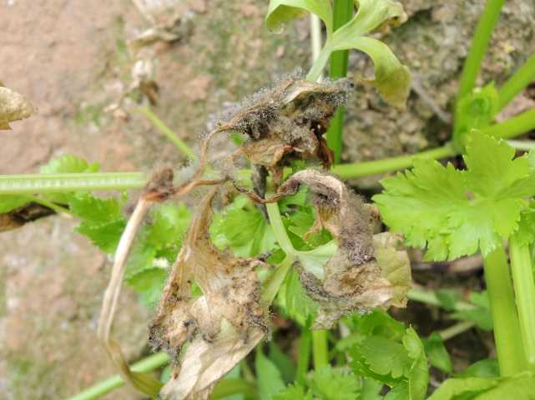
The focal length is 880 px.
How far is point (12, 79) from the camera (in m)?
0.388
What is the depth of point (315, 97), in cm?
25.5
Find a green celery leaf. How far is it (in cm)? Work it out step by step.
Location: (422, 204)
Endpoints: (418, 247), (427, 159)
Size in the image = sqrt((427 - 418)^2 + (247 - 159)^2) = 88 px
Physical size ≈ 2.7 cm
Depth = focal length * physical size / size in the image = 880 * 2.7 / 88 = 27.0 cm
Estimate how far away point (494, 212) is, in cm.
26.2
